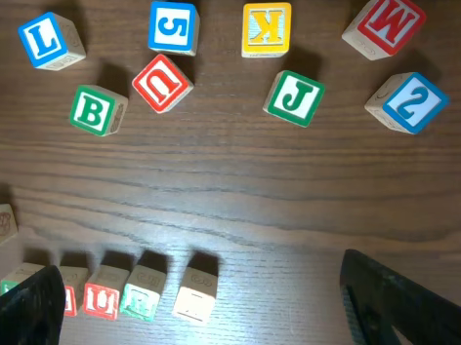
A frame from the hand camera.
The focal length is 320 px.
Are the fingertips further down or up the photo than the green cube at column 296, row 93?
down

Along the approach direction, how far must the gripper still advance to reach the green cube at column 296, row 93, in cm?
13.9 centimetres

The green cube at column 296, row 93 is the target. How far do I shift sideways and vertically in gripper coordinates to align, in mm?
right: 68 millimetres; up: 29 millimetres

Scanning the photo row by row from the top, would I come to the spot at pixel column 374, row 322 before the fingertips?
no

